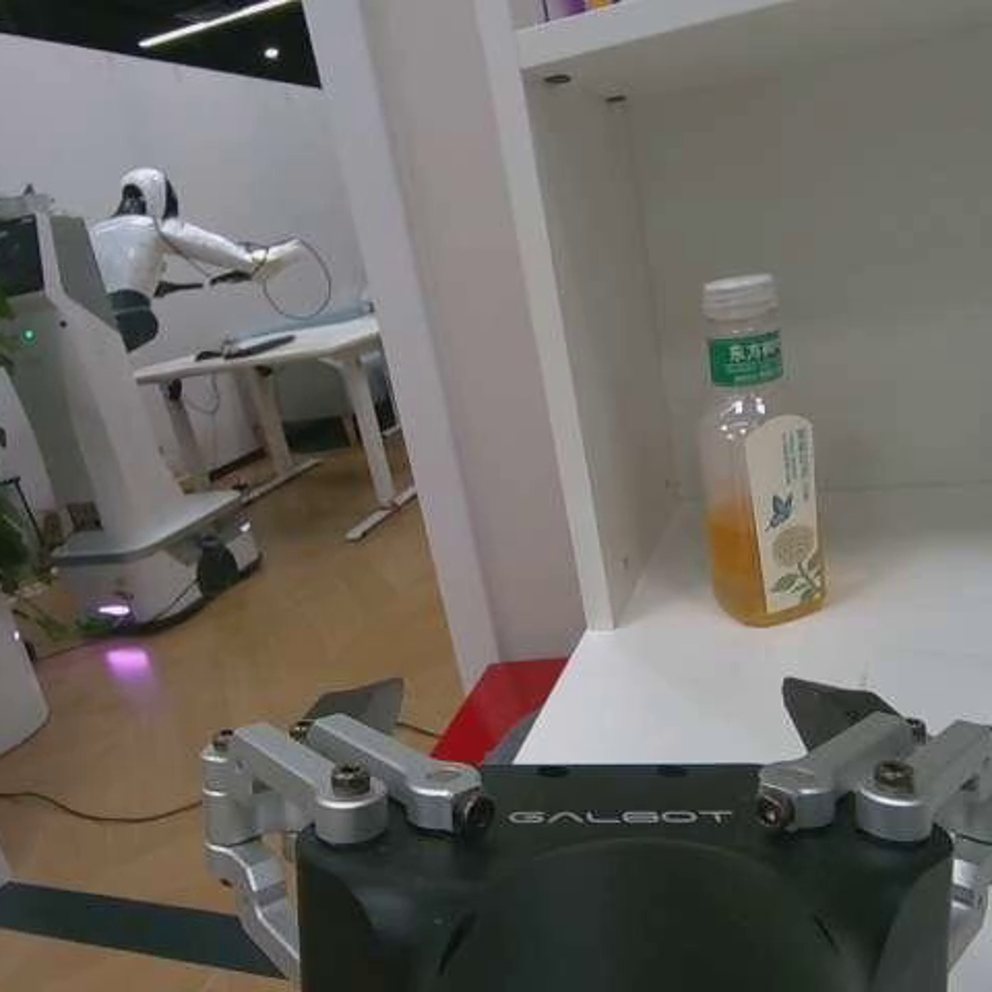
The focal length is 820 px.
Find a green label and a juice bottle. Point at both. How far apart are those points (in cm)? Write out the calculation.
Green label: pixel (740, 360), depth: about 45.3 cm
Juice bottle: pixel (759, 453), depth: about 45.6 cm
Gap across the image: about 5.3 cm
Depth gap = 45.6 - 45.3 = 0.3 cm
Distance = sqrt(gap across the image^2 + depth gap^2) = sqrt(5.3^2 + 0.3^2) = 5.3 cm
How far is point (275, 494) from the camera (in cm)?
393.5
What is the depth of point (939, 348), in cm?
62.2
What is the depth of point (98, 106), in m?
3.834
